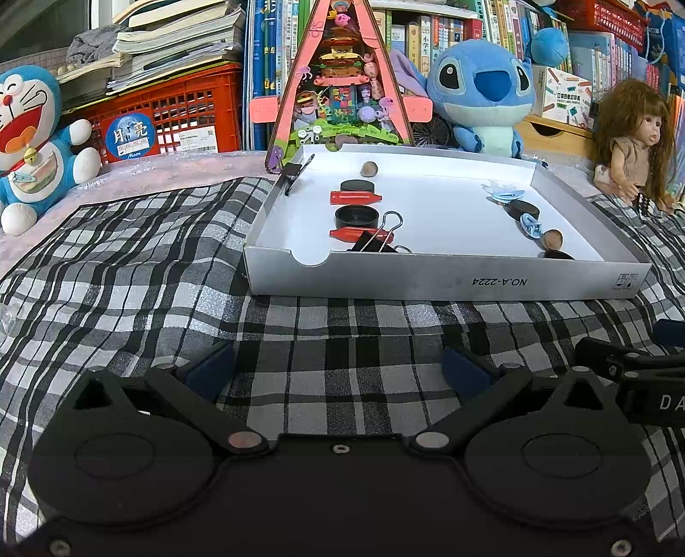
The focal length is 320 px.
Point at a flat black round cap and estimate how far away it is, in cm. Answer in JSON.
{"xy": [358, 186], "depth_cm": 29.8}
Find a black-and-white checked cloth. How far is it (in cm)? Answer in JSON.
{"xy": [129, 274], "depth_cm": 19.0}
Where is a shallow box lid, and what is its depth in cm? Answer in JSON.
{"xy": [445, 282], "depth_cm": 17.1}
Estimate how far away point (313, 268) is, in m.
0.168
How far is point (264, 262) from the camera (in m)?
0.168
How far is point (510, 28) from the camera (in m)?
0.375
